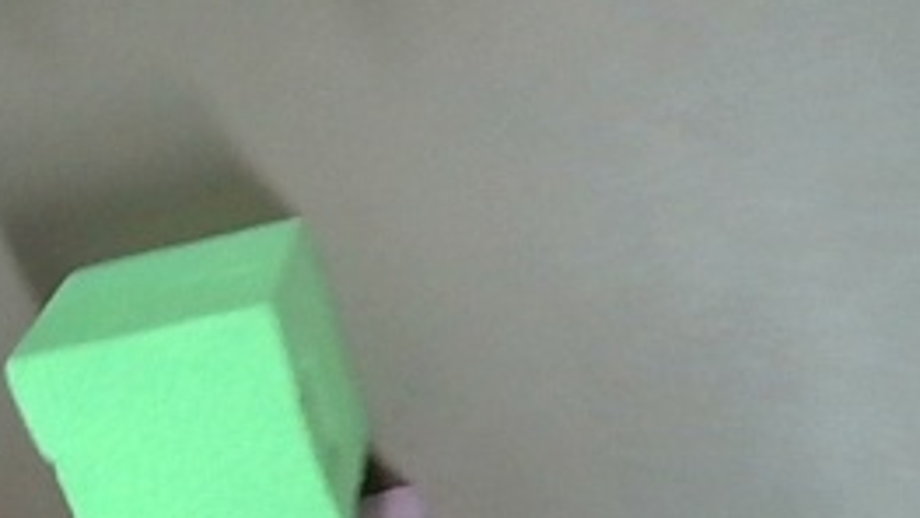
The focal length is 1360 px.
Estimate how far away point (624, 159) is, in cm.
32.7
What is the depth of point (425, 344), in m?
0.342
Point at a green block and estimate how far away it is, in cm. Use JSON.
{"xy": [197, 407], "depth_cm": 27.8}
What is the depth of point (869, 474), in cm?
35.3
